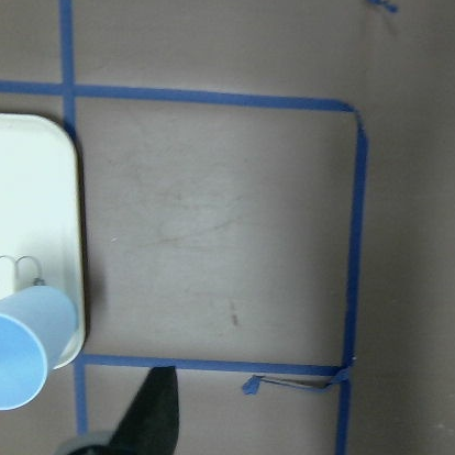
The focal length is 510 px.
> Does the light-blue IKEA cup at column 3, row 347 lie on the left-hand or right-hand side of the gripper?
left
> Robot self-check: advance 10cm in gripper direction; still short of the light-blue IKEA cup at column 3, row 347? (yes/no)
Yes
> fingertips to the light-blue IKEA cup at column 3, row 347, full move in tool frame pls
Left by 24.0cm, down by 8.6cm and forward by 21.9cm
